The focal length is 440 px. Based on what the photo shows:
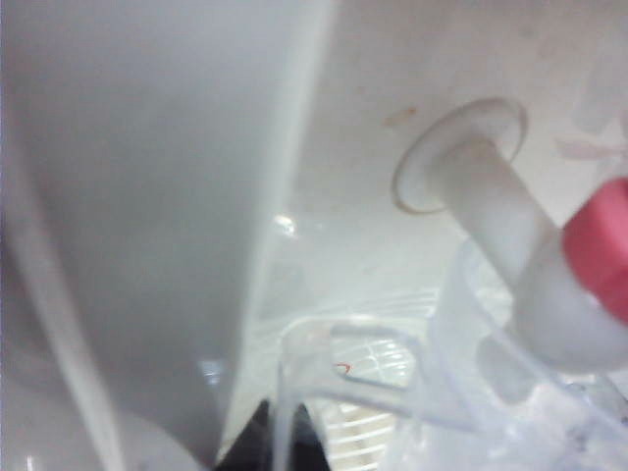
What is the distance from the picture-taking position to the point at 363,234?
0.111m

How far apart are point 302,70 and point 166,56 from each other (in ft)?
0.068

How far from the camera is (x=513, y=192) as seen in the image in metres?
0.094

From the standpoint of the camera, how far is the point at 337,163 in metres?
0.088

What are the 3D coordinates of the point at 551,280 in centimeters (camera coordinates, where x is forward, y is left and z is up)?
(8.0, -4.1, -0.8)

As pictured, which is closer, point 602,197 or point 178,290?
point 602,197

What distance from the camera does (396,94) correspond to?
80 millimetres

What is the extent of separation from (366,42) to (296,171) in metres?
0.028

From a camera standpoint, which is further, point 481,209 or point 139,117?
point 481,209

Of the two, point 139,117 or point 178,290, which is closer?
point 139,117

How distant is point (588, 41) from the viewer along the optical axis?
8.7 centimetres

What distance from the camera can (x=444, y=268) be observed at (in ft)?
0.461

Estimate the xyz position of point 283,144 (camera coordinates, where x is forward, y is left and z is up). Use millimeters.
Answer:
(83, 7, 17)

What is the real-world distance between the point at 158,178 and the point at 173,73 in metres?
0.021

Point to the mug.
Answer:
(392, 383)

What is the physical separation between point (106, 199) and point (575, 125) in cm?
10.5

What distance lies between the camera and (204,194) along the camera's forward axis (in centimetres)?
8.7

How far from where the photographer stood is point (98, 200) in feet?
0.271

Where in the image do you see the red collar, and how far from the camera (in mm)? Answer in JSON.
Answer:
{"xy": [599, 250], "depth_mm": 72}
